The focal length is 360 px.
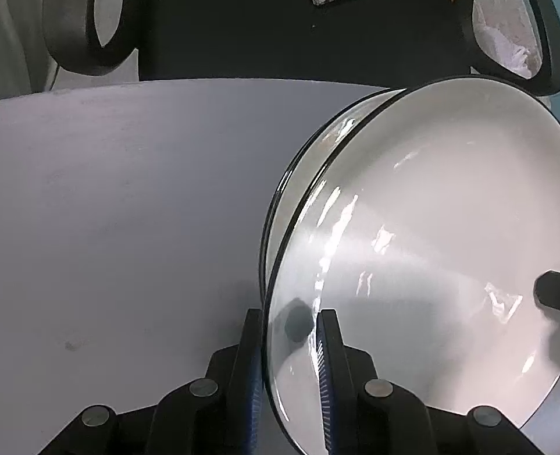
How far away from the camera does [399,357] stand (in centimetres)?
13.4

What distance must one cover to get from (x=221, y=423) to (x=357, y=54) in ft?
1.463

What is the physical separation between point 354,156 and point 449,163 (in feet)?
0.139

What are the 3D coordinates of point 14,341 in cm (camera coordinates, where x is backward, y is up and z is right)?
(-14.6, -6.2, -14.4)

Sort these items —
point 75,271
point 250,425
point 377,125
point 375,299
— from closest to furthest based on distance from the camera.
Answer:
point 250,425, point 377,125, point 375,299, point 75,271

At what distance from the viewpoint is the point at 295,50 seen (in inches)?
15.50

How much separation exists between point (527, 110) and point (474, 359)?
0.114m

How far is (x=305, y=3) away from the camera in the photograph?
1.286 ft

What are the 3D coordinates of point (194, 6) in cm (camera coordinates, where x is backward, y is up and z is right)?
(-36.2, 26.7, -10.5)

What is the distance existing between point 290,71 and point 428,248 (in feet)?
1.084

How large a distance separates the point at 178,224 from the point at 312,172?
8.0cm

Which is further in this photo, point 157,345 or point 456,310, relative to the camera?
point 157,345

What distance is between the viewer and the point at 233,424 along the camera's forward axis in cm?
6.7

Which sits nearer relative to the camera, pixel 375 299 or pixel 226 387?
pixel 226 387

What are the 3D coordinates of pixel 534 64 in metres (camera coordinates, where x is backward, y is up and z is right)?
(-0.566, 0.357, 0.554)

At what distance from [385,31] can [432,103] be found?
1.284ft

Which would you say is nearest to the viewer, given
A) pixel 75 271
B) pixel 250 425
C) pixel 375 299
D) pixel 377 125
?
pixel 250 425

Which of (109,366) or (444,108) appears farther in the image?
(109,366)

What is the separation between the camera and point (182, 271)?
0.165 metres

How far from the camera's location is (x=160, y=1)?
1.153 feet

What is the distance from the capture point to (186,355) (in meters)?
0.165

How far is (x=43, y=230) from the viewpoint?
5.90 inches

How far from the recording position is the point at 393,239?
127 millimetres
